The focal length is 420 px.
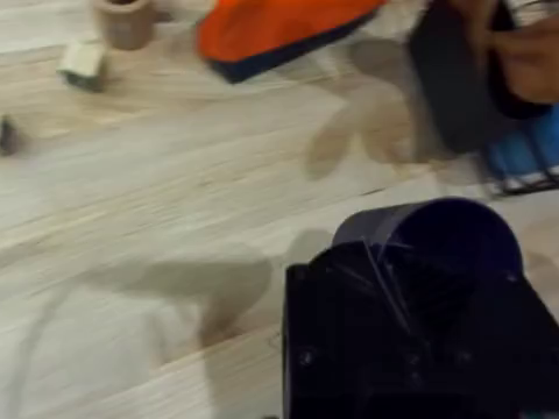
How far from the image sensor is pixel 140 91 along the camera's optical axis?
1.388 ft

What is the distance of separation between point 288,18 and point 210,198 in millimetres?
193

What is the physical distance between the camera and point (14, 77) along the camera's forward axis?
15.72 inches

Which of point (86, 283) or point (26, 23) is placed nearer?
point (86, 283)

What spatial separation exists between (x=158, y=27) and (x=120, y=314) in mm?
293

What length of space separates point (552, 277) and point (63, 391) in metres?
0.509

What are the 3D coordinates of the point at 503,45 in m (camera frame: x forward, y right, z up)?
(0.341, 0.179, 0.131)

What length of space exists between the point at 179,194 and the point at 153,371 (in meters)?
0.161

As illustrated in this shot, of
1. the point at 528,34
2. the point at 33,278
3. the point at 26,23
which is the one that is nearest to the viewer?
the point at 528,34

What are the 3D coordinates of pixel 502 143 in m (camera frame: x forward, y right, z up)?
(0.443, 0.231, 0.068)

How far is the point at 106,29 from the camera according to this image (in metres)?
0.403

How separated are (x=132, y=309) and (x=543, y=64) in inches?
14.85

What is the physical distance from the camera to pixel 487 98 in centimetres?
36.2

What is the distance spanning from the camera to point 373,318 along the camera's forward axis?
136mm

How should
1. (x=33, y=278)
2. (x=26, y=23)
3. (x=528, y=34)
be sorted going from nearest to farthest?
(x=528, y=34) → (x=33, y=278) → (x=26, y=23)

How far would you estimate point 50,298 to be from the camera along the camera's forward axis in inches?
14.18

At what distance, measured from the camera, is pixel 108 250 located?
38.0 centimetres

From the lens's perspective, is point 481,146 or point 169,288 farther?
point 481,146

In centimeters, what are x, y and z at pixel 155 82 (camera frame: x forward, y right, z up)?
(42.9, -12.5, 12.9)

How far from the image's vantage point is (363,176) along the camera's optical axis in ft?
1.494

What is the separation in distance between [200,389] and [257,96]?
293mm

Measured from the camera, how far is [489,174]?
488 millimetres

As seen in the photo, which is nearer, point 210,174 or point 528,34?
point 528,34
